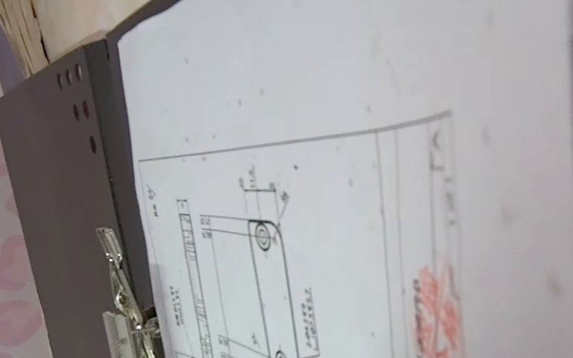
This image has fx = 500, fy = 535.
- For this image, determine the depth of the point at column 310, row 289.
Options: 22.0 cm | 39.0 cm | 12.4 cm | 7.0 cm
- 12.4 cm
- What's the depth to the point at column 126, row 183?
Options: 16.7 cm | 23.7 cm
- 23.7 cm
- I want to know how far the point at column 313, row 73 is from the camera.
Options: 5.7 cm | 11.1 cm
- 11.1 cm
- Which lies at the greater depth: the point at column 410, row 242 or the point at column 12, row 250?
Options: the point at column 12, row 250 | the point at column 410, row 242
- the point at column 12, row 250
